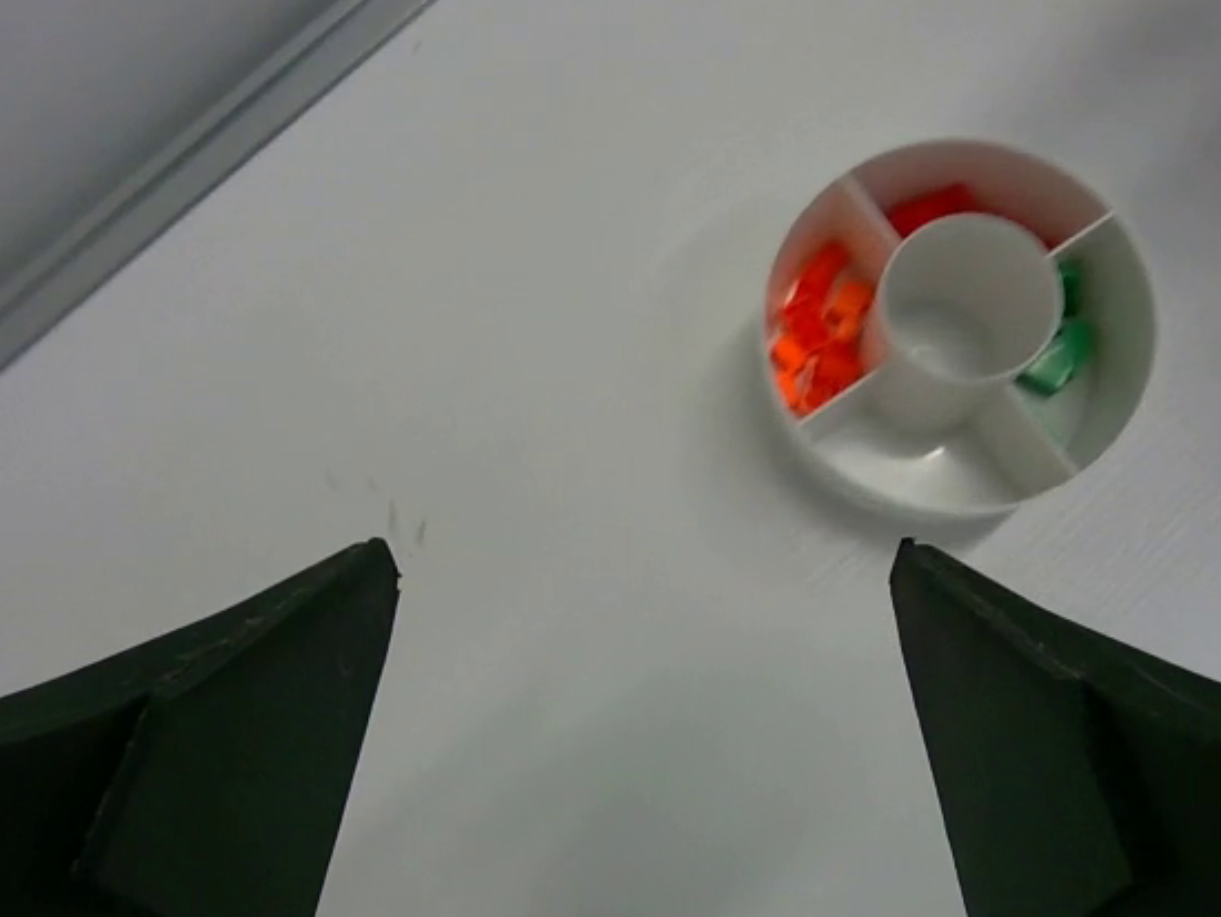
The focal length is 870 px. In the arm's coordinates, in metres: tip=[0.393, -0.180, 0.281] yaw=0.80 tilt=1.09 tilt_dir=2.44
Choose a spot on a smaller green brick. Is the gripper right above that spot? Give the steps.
Smaller green brick: at (1048, 383)
Spot straight below the gripper: (741, 612)
Error right in the picture ≈ 0.135 m
Error up in the picture ≈ 0.091 m
Picture right, in the arm's axes = (cos(yaw), sin(yaw)) = (cos(0.80), sin(0.80)) = (0.697, 0.717)
Picture up, in the arm's axes = (-sin(yaw), cos(yaw)) = (-0.717, 0.697)
Move = error right × picture right + error up × picture up = 0.135 × (0.697, 0.717) + 0.091 × (-0.717, 0.697) = (0.029, 0.160) m
Goal = tip + move = (0.393, -0.180) + (0.029, 0.160) = (0.422, -0.020) m
Distance to move = √(0.029² + 0.160²) = 0.163 m
Lined up (within 0.02 m)? 0.163 ≥ 0.02, so no
